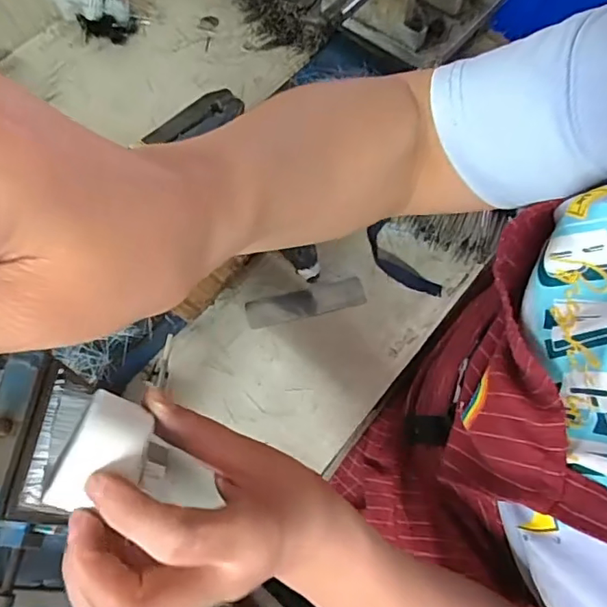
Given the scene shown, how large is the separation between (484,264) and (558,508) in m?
0.317

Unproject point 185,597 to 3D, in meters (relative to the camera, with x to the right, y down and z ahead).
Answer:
(-0.046, 0.114, 0.210)

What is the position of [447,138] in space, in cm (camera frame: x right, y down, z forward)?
(7.6, -8.8, 28.7)

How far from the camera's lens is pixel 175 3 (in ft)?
2.234

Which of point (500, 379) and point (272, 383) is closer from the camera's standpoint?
point (500, 379)

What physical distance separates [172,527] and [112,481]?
31 millimetres

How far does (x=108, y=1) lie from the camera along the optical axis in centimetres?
62.0

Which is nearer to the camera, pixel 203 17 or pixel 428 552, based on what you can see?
pixel 428 552

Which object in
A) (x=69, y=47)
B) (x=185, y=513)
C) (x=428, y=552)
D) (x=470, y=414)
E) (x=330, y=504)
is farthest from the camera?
(x=69, y=47)

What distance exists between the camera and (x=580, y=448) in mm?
266

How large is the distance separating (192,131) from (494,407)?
0.292m

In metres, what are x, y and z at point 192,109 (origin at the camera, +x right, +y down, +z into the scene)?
(-0.086, -0.150, 0.419)

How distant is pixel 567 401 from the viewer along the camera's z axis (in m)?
0.288

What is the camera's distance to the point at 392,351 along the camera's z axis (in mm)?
500

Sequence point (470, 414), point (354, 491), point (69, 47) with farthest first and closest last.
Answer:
1. point (69, 47)
2. point (354, 491)
3. point (470, 414)

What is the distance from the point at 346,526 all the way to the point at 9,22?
0.672 meters

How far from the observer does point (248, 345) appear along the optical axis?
0.502 metres

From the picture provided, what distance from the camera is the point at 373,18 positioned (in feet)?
1.804

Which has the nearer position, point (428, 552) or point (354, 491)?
point (428, 552)

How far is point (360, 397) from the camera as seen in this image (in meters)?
0.482

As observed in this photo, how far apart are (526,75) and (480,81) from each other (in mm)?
22

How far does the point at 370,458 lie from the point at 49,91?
54.5cm

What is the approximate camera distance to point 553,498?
0.853 feet
